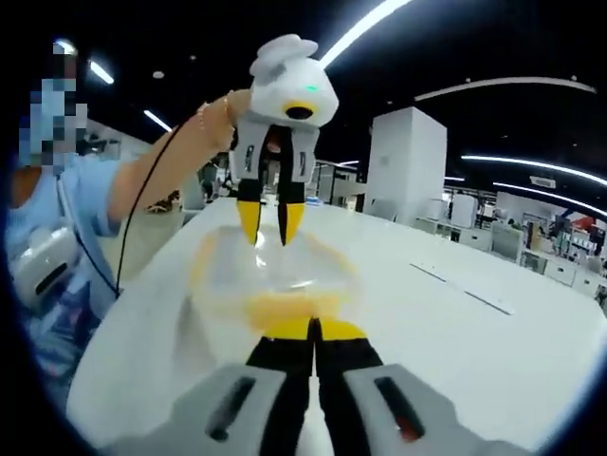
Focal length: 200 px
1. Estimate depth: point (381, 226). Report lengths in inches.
40.9 in
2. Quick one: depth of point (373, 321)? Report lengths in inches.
8.5 in
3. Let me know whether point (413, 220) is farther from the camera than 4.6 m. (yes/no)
no
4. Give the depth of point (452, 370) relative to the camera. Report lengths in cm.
12.4 cm
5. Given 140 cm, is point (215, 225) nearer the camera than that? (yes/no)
yes
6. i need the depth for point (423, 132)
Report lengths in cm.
268.4 cm
